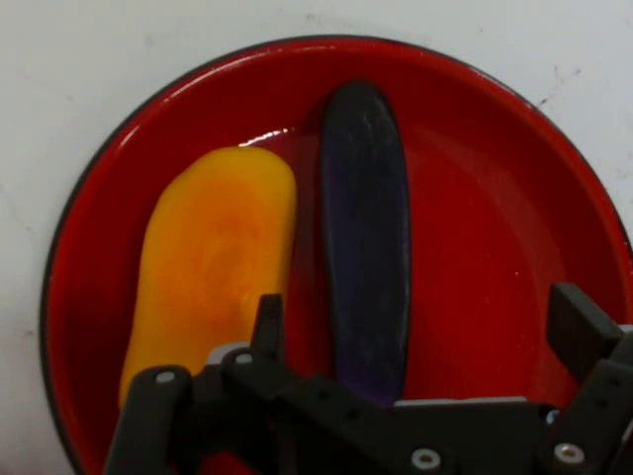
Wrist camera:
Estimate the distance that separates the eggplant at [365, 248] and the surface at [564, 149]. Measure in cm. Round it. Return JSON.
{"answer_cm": 10}
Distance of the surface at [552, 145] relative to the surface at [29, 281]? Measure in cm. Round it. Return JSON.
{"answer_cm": 23}
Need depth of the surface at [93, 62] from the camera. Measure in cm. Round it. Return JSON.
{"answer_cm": 31}
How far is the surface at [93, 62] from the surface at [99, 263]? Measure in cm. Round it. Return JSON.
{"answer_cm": 12}
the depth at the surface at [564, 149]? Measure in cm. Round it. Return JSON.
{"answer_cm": 26}
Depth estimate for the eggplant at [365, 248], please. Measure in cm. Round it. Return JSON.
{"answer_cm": 24}
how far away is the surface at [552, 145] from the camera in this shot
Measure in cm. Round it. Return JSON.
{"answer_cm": 26}
